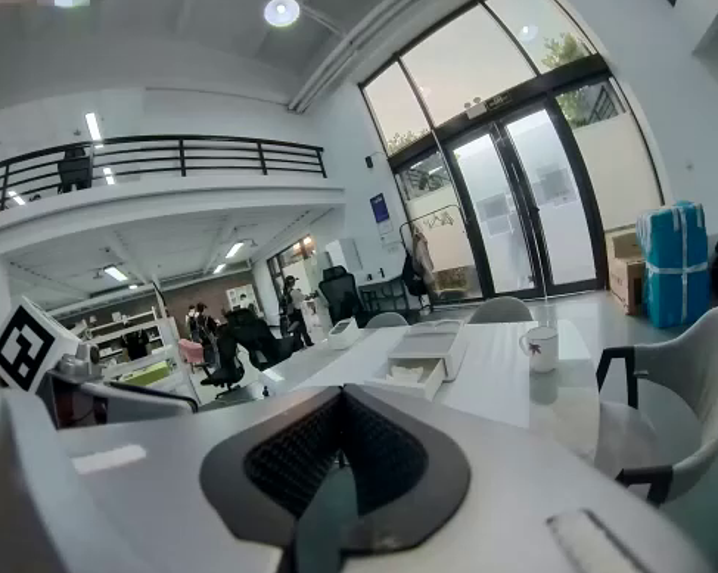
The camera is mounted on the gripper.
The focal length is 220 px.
At which pixel can you see any box, and how far away, in feet? If something is missing from the image, reply unknown.
Answer:
x=429, y=351, 1.9 feet
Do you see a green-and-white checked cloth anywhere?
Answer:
nope
